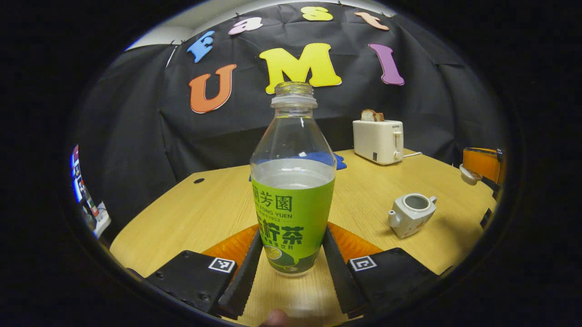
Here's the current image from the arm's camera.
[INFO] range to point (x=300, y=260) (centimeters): 10.0
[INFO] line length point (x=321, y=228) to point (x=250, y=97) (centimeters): 62.2
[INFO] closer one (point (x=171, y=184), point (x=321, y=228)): point (x=321, y=228)
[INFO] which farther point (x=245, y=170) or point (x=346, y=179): point (x=245, y=170)
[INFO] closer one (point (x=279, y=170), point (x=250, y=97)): point (x=279, y=170)
